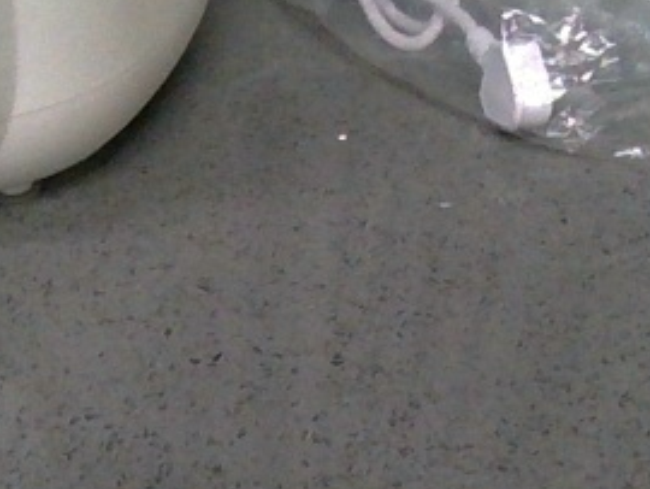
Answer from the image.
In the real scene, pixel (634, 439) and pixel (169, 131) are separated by 212 mm, point to point.
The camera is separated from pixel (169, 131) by 382 mm.
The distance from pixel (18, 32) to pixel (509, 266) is 169 mm.
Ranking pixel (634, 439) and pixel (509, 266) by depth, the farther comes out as pixel (509, 266).
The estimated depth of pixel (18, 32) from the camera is 278 mm.
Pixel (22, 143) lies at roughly 301 mm from the camera.
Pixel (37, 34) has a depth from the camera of 283 mm.
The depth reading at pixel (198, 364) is 276 mm.
